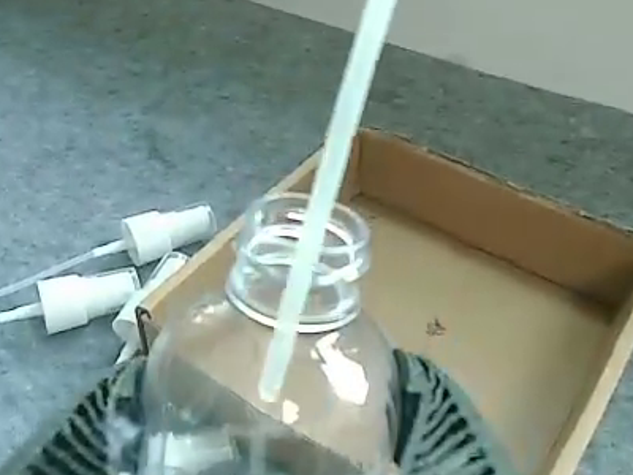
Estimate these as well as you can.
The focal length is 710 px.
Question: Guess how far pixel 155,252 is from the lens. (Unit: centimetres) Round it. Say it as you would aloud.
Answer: thirty-two centimetres

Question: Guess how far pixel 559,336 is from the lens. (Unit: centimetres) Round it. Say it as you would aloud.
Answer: thirty-one centimetres

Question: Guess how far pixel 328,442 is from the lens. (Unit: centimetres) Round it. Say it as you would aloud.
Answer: eleven centimetres

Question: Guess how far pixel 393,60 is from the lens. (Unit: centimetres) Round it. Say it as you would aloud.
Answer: forty-eight centimetres

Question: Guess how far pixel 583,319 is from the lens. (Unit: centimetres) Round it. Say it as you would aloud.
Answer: thirty-two centimetres

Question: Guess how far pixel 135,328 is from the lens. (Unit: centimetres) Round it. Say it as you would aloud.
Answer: twenty-nine centimetres

